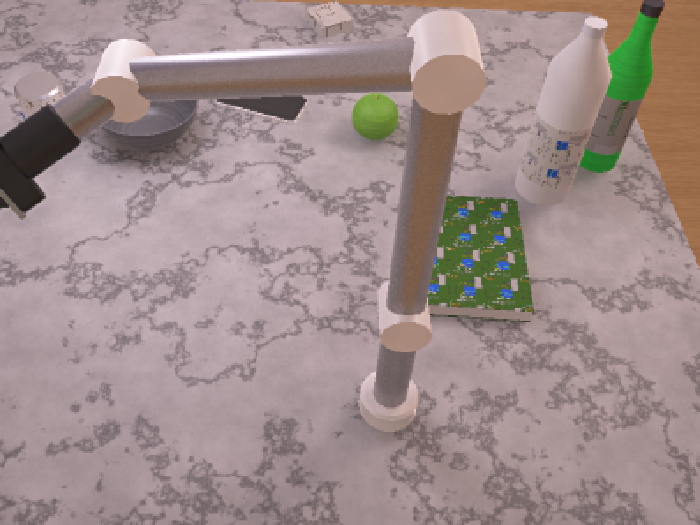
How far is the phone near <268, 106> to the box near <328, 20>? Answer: 0.282 metres
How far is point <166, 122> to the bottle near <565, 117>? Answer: 0.669 metres
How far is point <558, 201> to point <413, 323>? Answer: 0.546 metres
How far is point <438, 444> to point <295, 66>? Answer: 0.536 metres
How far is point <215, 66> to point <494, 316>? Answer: 0.590 metres
